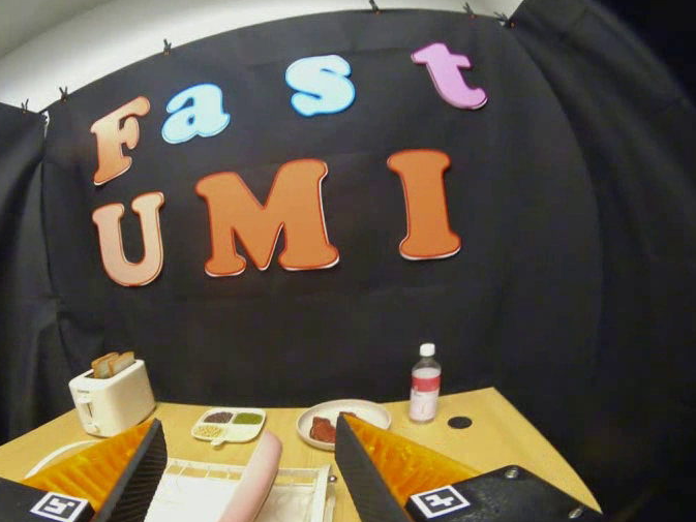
Input: Report the depth value at the white toaster at pixel (112,396). Use cm. Reply in plain English.
Output: Approximately 50.1 centimetres.
Input: Report the depth value at the small divided dish at pixel (229,426). Use cm. Reply in plain English.
Output: Approximately 61.2 centimetres.
Input: Report the depth value at the surface at (93,101). Use cm. Reply in plain English.
Output: Approximately 88.2 centimetres.
Input: Report the depth value at the surface at (508,135). Use cm. Reply in plain English.
Output: Approximately 82.0 centimetres.
